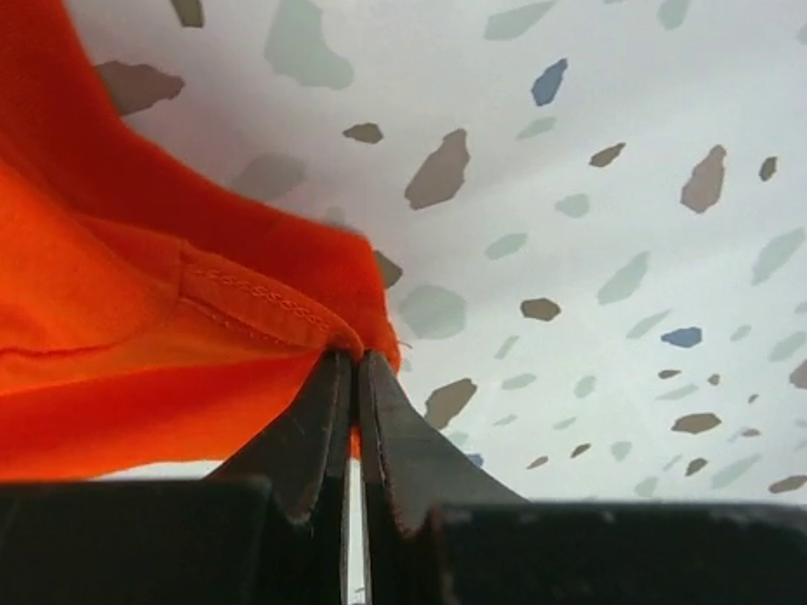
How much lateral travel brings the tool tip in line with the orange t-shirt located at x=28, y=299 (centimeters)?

7 to the left

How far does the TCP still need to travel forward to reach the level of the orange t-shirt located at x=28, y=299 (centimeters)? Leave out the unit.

1

